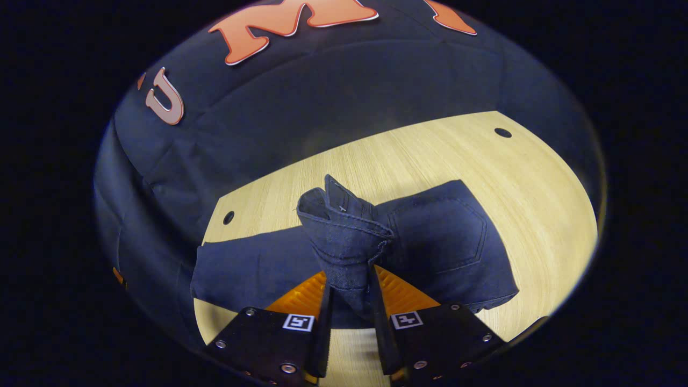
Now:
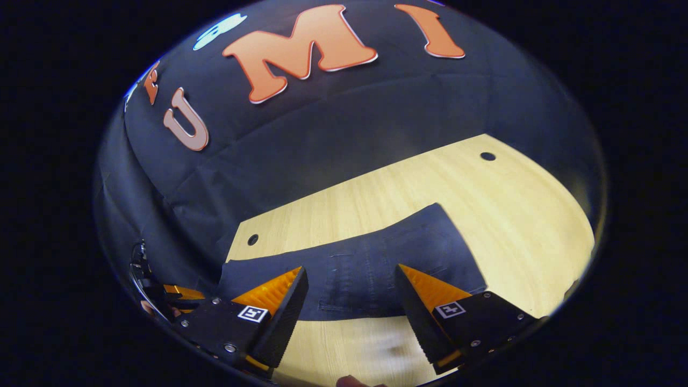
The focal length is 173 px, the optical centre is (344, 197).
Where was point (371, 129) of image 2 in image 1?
[368, 87]
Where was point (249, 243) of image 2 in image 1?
[225, 221]
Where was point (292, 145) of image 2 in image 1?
[273, 106]
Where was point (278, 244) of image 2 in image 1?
[253, 222]
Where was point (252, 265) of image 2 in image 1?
[227, 248]
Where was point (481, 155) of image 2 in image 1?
[496, 130]
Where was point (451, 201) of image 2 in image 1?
[466, 176]
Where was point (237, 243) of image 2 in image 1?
[213, 222]
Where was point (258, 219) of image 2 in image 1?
[236, 193]
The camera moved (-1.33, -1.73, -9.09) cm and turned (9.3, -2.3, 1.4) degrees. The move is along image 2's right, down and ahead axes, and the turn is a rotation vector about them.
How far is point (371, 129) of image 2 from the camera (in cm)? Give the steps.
Match in image 1: (368, 87)
Lens distortion: too large to triangulate
Depth ≈ 46.9 cm
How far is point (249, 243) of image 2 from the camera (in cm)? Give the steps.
Match in image 1: (225, 221)
Lens distortion: too large to triangulate
Depth ≈ 55.7 cm
